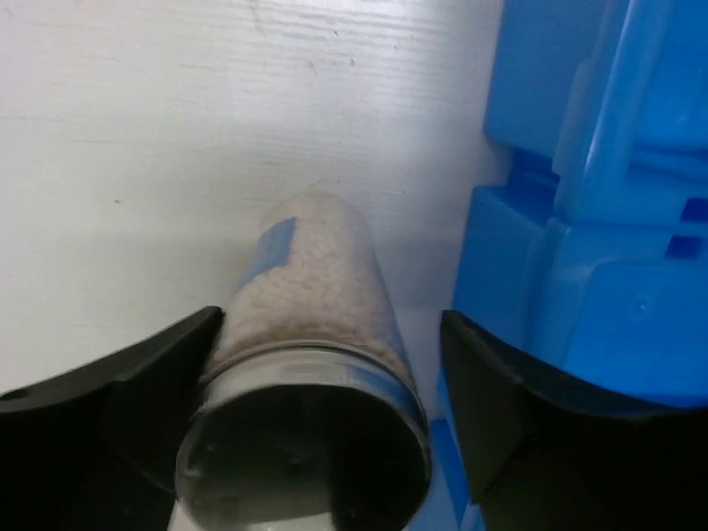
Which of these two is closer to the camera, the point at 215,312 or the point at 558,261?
the point at 558,261

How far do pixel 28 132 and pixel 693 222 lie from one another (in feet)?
0.860

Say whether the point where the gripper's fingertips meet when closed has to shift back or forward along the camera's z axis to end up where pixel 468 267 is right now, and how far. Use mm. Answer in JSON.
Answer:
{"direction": "forward", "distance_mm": 74}

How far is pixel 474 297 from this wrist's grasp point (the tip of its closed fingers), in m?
0.092

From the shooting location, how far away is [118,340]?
0.247 metres

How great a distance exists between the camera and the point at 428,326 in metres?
0.252

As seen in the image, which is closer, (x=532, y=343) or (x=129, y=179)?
(x=532, y=343)

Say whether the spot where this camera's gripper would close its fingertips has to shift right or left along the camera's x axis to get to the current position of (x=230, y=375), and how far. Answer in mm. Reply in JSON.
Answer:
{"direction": "left", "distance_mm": 19}

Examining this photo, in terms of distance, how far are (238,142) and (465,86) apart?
4.33 inches

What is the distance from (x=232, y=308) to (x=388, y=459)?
6.3 centimetres

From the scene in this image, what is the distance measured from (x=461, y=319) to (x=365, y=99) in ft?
0.401

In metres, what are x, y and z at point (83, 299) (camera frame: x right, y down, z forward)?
(-0.144, 0.016, 0.236)

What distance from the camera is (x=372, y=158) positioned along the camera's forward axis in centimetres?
21.3

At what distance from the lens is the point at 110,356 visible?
0.099 metres

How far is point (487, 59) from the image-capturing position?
0.198 meters

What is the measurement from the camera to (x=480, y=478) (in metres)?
0.099

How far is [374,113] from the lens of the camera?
205mm

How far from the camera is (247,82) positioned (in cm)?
19.7

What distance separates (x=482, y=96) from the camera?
20.4 cm

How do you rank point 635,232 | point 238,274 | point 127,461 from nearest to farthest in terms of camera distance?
point 127,461 < point 635,232 < point 238,274

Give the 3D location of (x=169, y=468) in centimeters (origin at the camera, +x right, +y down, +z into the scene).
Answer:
(-4.2, 4.8, 10.3)

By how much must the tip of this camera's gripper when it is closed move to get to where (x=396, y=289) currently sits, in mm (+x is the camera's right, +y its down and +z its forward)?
(34, -6, 92)

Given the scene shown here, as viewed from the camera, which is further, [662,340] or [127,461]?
[662,340]

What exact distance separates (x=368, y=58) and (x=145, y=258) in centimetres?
15.0

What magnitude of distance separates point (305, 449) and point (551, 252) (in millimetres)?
84

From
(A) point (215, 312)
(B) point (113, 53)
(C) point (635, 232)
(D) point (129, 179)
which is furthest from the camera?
(D) point (129, 179)

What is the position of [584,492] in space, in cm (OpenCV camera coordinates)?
(3.3, 3.1, 5.9)
